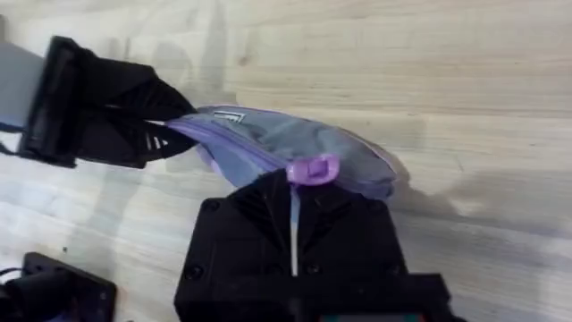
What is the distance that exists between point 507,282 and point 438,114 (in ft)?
0.461

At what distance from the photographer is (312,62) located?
0.337 m

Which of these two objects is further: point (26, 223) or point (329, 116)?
point (26, 223)

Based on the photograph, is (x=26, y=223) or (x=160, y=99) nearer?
(x=160, y=99)

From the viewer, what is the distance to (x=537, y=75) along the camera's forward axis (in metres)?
0.253

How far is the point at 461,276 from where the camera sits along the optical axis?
262 mm

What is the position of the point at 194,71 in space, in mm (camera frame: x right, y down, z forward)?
(-119, -106, 406)

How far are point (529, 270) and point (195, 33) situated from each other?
1.372 ft

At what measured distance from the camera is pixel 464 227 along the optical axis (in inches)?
10.41

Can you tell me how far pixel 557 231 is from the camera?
0.239m

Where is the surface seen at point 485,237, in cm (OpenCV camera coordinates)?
(15.4, 6.4, 25.7)

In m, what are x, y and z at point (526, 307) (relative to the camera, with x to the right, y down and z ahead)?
(0.176, 0.112, 0.243)

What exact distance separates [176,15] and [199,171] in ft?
0.695

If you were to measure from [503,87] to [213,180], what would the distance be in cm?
29.6

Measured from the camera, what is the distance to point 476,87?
27.0 centimetres

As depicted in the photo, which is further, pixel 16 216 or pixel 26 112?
pixel 16 216

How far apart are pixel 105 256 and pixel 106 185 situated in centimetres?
9.5

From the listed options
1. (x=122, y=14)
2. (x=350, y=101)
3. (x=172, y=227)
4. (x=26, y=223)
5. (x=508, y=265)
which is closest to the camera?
(x=508, y=265)

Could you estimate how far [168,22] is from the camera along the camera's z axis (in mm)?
435

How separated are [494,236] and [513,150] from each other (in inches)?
2.70

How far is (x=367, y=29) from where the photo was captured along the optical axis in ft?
1.032

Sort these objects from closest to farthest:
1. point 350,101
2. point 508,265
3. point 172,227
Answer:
point 508,265 → point 350,101 → point 172,227

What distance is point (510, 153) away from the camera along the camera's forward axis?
25.5 centimetres
